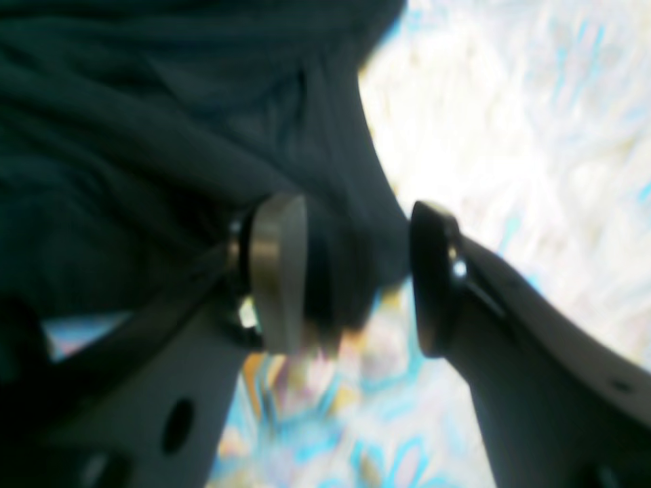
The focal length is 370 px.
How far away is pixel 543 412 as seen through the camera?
5.9cm

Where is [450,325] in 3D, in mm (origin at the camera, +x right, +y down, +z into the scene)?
(30, 19, 86)

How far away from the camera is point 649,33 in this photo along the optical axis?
0.19m

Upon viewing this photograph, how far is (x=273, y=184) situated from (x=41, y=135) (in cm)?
9.6

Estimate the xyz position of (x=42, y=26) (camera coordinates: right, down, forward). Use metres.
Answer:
(-0.119, -0.092, 0.163)

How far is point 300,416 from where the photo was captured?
0.515 ft

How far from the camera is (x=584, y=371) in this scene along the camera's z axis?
5.2 centimetres

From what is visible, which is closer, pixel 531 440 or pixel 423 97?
pixel 531 440

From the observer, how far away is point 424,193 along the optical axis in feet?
0.57

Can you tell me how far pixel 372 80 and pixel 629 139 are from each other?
0.13 m

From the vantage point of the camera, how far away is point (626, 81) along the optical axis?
182 mm

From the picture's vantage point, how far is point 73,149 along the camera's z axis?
0.513 ft

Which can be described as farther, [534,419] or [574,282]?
[574,282]

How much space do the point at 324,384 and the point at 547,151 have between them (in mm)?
153

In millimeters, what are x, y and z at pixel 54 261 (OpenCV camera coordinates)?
(-106, 7, 153)

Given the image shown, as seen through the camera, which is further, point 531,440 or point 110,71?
point 110,71

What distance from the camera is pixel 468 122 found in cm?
17.9

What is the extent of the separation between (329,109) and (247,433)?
0.14 metres

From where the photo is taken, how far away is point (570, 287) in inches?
6.41

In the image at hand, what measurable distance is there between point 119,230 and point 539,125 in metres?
0.20

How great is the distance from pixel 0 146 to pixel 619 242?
27.3 centimetres
